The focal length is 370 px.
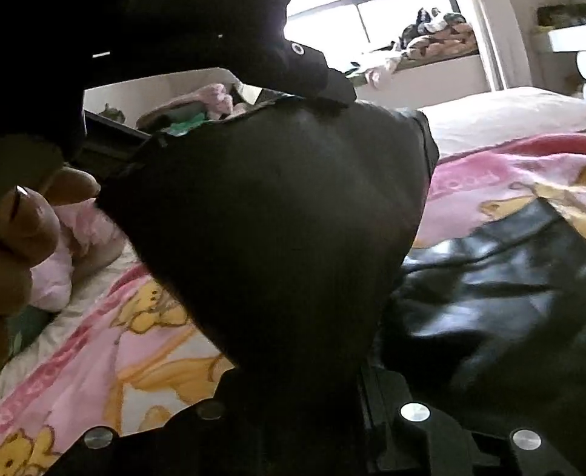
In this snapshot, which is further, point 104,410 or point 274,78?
point 104,410

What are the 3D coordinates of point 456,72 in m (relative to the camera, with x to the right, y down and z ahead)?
(1.190, -1.236, 2.375)

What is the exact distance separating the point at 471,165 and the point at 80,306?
849 millimetres

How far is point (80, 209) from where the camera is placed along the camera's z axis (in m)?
0.800

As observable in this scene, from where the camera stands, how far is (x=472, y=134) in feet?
2.702

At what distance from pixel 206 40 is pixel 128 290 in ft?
2.140

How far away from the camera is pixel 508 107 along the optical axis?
39.17 inches

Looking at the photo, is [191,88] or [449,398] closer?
[449,398]

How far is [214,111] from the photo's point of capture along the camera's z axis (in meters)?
2.243

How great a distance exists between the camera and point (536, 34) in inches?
76.42

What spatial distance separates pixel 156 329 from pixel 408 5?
334.0 centimetres

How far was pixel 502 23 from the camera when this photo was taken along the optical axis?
1973mm

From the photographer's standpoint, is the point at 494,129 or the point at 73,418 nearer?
the point at 73,418

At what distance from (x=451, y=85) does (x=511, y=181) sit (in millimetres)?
2377

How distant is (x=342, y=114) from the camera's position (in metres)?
0.147

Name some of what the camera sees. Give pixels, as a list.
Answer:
- garment [292, 225]

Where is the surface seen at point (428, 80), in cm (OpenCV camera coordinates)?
(99.0, -118.4, 246.4)

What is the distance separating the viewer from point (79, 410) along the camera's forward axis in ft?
1.118
